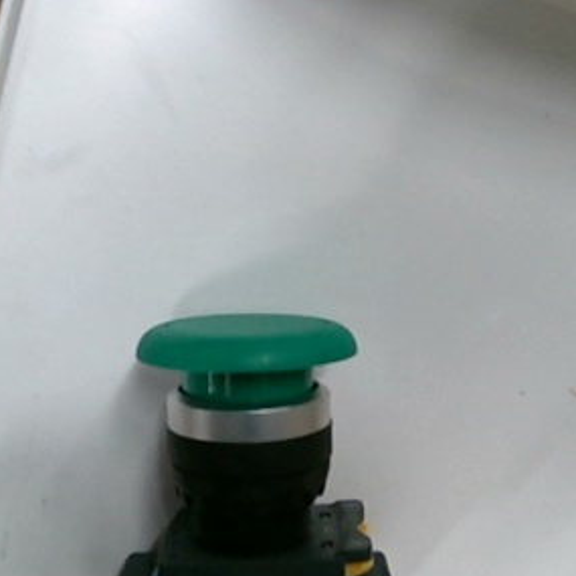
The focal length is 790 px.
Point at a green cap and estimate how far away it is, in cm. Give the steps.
Location: (251, 360)
Edge pixels: (144, 361), (328, 361)
Span in the image = 328 − 144 = 184 px
Physical span ≈ 3.2 cm
Depth = focal length × physical span / span in the image = 790 × 3.2 / 184 = 13.7 cm
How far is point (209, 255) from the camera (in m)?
0.155
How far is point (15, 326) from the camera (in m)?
0.147
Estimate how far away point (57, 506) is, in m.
0.152
